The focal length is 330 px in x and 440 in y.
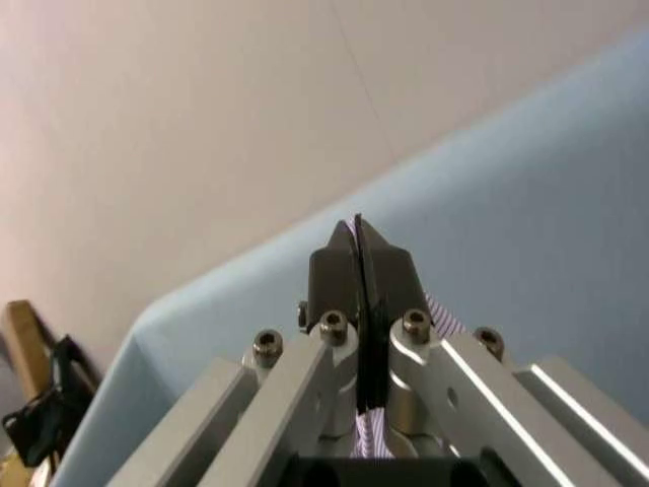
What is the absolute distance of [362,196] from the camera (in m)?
0.62
